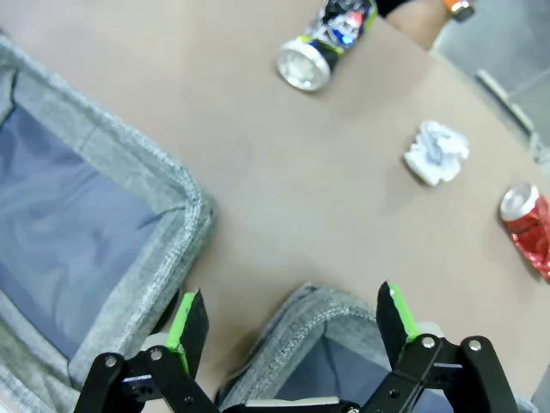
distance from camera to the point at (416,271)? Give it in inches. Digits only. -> 10.4
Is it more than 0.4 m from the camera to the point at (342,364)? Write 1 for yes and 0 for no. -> 0
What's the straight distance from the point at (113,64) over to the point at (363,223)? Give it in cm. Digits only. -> 27.8
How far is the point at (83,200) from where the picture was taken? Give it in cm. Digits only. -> 23.3
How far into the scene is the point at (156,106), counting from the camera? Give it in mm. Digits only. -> 255
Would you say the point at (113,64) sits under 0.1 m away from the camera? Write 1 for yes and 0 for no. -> 0
